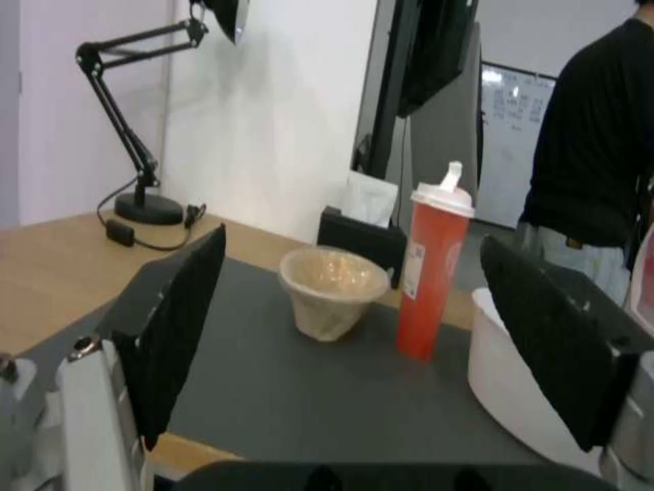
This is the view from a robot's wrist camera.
What's the depth to pixel (574, 127), in cm? Return JSON.
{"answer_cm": 117.3}

Tell me how far into the scene pixel (292, 209) sits, measured from the camera. Report lengths in cm. Return JSON.
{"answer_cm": 91.7}

I want to know how far pixel (514, 206) is from pixel (546, 375). Report lengths in cm. Return JSON.
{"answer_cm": 296.4}

I want to know how far pixel (292, 209) is from pixel (172, 271). Report lengths in cm. Return JSON.
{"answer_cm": 82.8}

